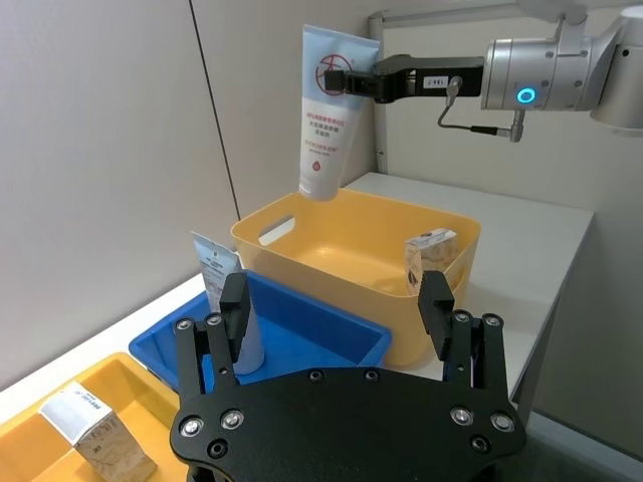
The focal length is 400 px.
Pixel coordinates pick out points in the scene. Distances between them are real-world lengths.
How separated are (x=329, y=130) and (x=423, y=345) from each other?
263 millimetres

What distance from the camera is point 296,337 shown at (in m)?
0.522

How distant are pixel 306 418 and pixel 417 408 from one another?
0.102 feet

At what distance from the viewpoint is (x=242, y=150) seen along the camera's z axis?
26.53 inches

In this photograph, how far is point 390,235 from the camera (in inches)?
24.61

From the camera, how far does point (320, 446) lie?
10.1cm

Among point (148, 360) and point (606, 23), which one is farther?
point (606, 23)

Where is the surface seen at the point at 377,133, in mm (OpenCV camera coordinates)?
(147, -282, 1026)

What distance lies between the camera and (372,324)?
1.412 ft

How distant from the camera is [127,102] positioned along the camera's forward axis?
1.591 ft

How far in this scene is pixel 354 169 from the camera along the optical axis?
1020 millimetres

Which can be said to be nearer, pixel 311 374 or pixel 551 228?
pixel 311 374

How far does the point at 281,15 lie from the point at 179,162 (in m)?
0.307

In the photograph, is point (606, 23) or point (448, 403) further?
point (606, 23)

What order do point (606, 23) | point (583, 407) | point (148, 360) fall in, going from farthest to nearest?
point (583, 407) → point (606, 23) → point (148, 360)

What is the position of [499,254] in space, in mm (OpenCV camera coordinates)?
(307, 22, 673)

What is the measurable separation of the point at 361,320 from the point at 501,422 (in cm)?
33.1

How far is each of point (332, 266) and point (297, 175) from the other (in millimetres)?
247

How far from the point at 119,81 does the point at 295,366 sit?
40.4 cm

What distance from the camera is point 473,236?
502 mm

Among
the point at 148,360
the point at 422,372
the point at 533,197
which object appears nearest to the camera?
the point at 148,360

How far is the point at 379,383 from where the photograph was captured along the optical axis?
0.119m

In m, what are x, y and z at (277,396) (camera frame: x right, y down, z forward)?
(-0.013, 0.045, 0.115)
